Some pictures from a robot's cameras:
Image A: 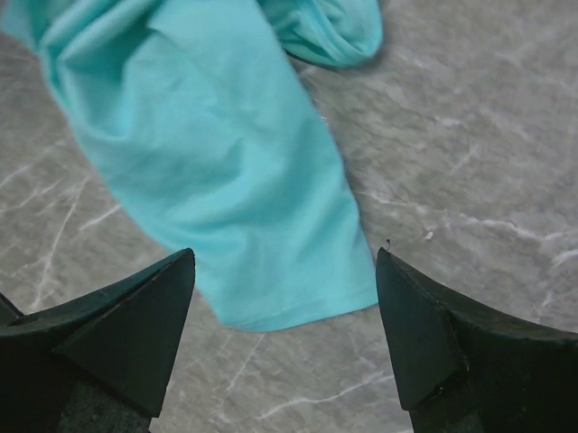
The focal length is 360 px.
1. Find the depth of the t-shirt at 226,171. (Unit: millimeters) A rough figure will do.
Approximately 248 mm.
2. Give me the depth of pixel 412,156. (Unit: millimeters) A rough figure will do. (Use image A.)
Pixel 412,156 sits about 260 mm away.
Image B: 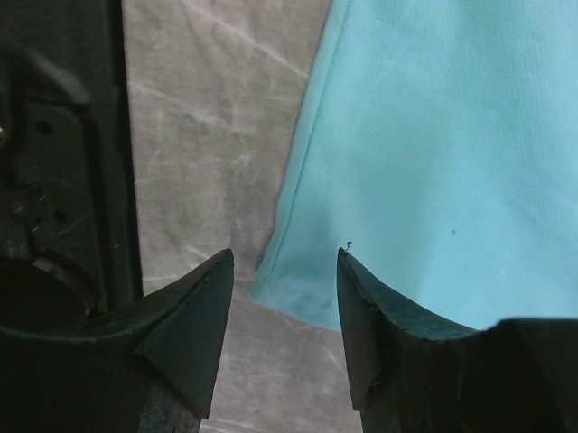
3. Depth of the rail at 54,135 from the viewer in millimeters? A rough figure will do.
The depth is 146 mm.
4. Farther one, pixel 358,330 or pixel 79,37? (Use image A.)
Pixel 358,330, it's more distant.
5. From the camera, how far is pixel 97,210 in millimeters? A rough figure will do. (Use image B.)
Pixel 97,210 sits about 164 mm away.
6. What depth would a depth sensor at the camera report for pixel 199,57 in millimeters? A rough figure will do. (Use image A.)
Roughly 224 mm.
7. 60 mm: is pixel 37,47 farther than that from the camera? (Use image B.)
Yes
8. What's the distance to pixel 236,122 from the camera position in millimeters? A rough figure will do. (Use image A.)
Depth: 238 mm.
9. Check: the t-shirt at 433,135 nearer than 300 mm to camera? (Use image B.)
Yes
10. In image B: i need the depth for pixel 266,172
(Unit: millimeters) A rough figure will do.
I'd say 158 mm.
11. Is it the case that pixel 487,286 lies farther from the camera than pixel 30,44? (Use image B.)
Yes
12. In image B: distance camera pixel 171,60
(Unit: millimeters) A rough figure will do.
It's about 137 mm away.
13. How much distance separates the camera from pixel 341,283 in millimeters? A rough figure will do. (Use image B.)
That's 131 mm.
